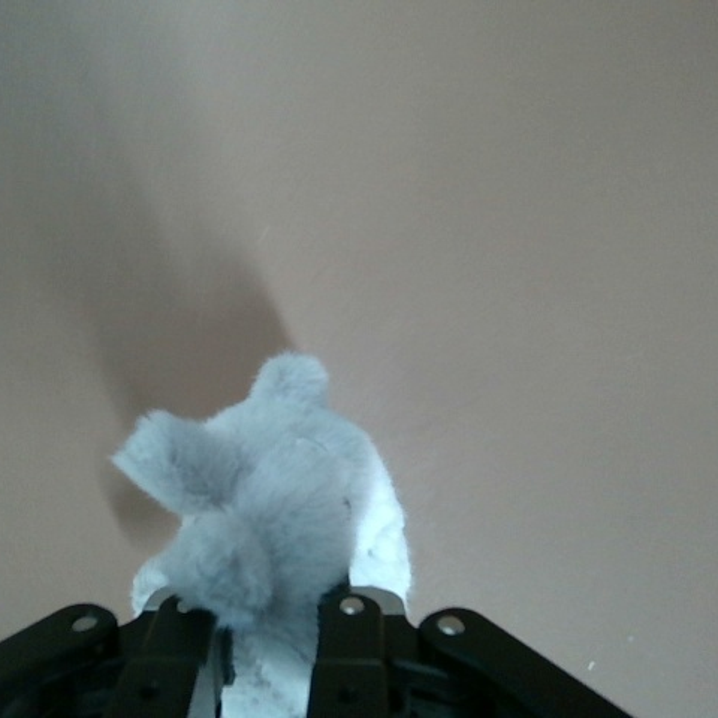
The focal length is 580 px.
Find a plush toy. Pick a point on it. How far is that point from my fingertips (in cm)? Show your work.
Where the fingertips would meet: pixel (283, 584), depth ≈ 16.4 cm
Plush toy: pixel (264, 501), depth ≈ 12.9 cm
Forward = object depth − fingertip depth = 12.9 − 16.4 = -3.5 cm
Right of the fingertips ≈ -0.2 cm
Down from the fingertips ≈ -3.2 cm
Total distance = √(forward² + right² + down²) = √((-3.5)² + (-0.2)² + (-3.2)²) = 4.7 cm
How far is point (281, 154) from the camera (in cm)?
21.6
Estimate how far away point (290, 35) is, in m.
0.21
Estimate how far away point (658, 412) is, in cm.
27.0
